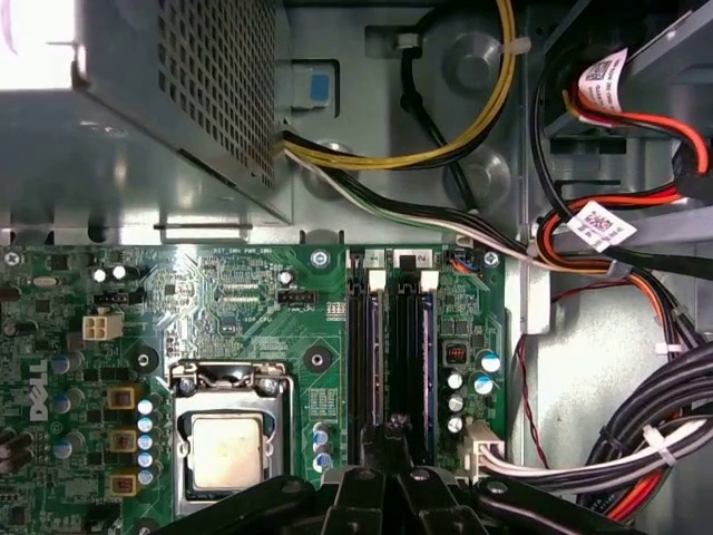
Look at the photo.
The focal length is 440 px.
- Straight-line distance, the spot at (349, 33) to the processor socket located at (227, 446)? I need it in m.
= 0.188
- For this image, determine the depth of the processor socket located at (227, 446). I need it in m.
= 0.183
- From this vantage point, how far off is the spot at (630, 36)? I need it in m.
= 0.124
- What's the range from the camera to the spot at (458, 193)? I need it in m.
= 0.196
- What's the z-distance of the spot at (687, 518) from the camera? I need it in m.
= 0.207
